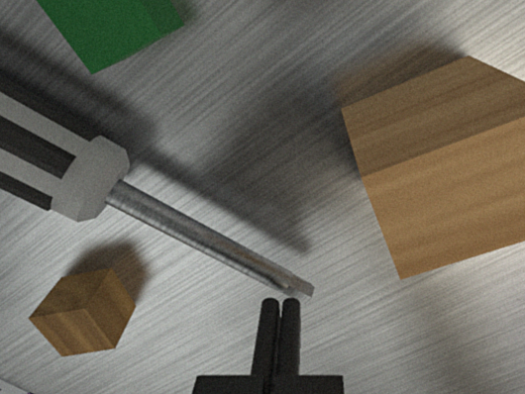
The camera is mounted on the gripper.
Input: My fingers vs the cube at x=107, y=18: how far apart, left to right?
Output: 3.4 centimetres left.
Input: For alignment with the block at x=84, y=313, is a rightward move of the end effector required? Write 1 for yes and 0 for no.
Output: 0
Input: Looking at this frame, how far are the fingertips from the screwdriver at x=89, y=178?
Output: Approx. 6.9 centimetres.
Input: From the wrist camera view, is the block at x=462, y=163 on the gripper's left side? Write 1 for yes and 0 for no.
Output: 0
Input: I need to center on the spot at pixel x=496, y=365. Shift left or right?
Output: Right.
